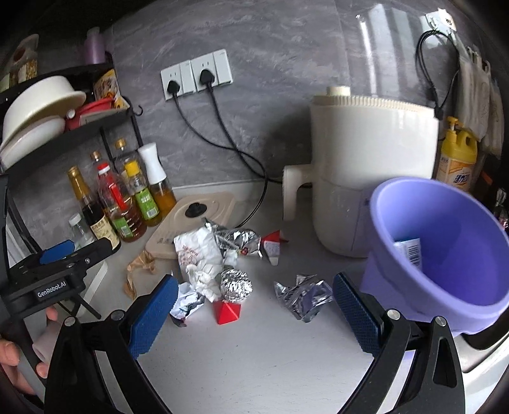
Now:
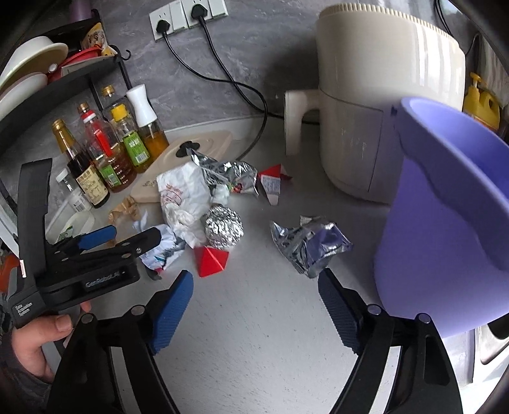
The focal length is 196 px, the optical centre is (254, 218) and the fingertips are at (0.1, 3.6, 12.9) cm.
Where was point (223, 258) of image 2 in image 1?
[237, 309]
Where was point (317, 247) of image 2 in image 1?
[310, 299]
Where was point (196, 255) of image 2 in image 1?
[215, 307]
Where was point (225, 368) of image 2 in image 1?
[241, 392]
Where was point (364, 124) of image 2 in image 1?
[347, 201]
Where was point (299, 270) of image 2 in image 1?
[297, 317]
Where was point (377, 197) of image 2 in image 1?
[358, 254]
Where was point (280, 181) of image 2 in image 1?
[279, 245]
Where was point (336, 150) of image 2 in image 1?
[325, 220]
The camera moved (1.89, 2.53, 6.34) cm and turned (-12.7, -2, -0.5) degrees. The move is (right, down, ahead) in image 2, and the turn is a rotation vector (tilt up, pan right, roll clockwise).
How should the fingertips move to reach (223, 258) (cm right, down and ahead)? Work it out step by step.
Same point in image 1: (237, 309)
Lens distortion: small
Corrected for the turn = (237, 309) rotated by (12.7, 2, 0.5) degrees = (244, 260)
Disparity in x = 244 - 223 = 21 px
Pixels from centre = 244 - 254 = -10 px
Depth = (focal length * move right - pixels from centre * move ahead) / disparity = (196 * 1.89 - (-10) * 6.34) / 21 = (370.44 - (-63.4)) / 21 = 433.84 / 21 = 20.7 cm
Right of the camera ~ -3.4 cm
Down from the camera ~ 4.3 cm
From the fingertips = (right, down, depth) - fingertips = (-3.4, 4.3, 20.7) - (0.1, 3.6, 12.9) = (-3.5, 0.7, 7.8) cm
Between the fingers? no
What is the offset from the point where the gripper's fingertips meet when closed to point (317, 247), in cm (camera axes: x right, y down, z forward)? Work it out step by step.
Same point in image 1: (310, 299)
Lens distortion: small
Corrected for the turn = (310, 299) rotated by (12.7, 2, 0.5) degrees = (313, 253)
Disparity in y = 253 - 247 = 6 px, too small to triangulate
Depth by eye ~ 17.7 cm
Right of the camera ~ 5.9 cm
Down from the camera ~ 2.7 cm
From the fingertips = (right, down, depth) - fingertips = (5.9, 2.7, 17.7) - (0.1, 3.6, 12.9) = (5.8, -0.9, 4.8) cm
Between the fingers? no
